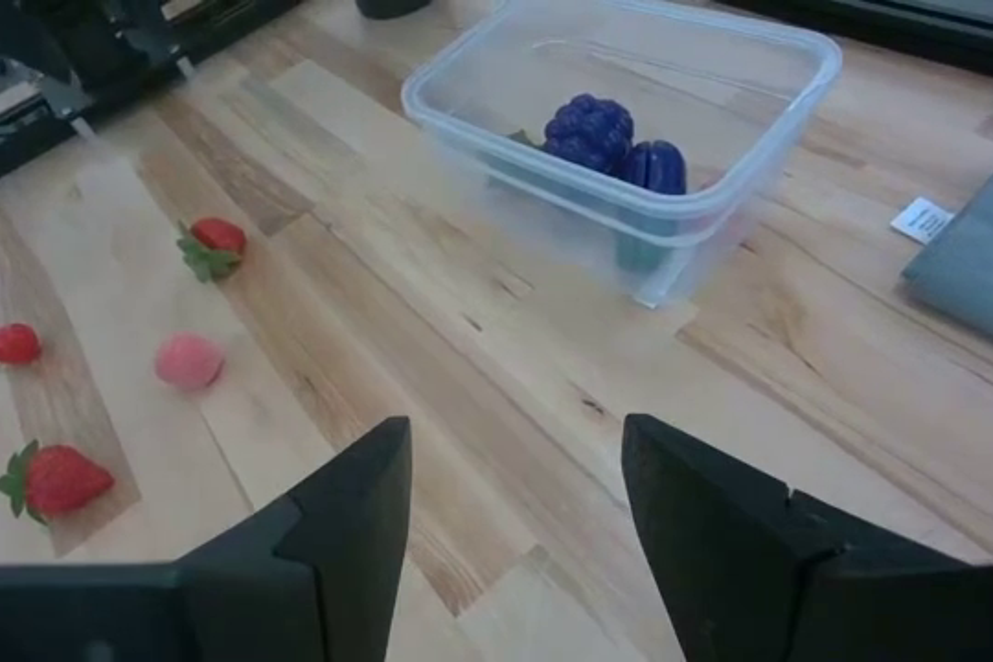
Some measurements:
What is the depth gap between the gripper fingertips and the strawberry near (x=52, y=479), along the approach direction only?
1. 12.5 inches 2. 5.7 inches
2.

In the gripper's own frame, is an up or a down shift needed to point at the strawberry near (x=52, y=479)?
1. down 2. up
1.

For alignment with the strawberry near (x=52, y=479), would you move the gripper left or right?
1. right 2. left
2.

